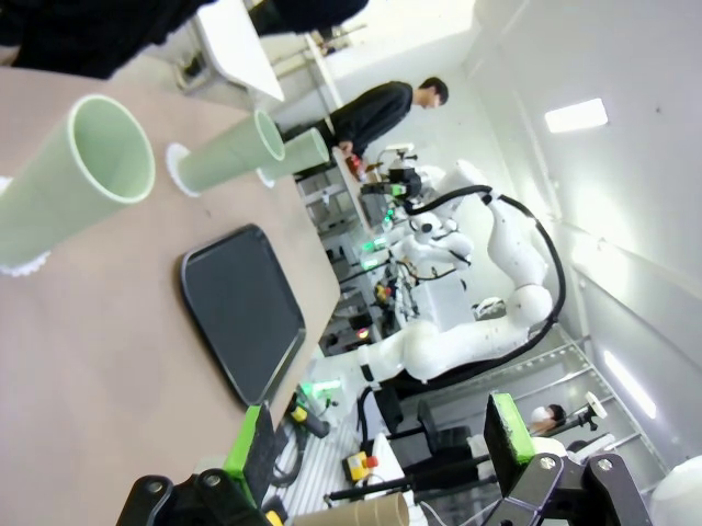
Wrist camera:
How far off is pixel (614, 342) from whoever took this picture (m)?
3.605 m.
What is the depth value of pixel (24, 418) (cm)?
23.4 cm.
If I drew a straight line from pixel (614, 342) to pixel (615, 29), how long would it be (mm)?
3182 mm.
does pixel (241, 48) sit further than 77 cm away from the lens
Yes.
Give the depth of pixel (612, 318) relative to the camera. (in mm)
3555 mm.
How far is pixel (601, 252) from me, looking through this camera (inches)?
132.9 in.
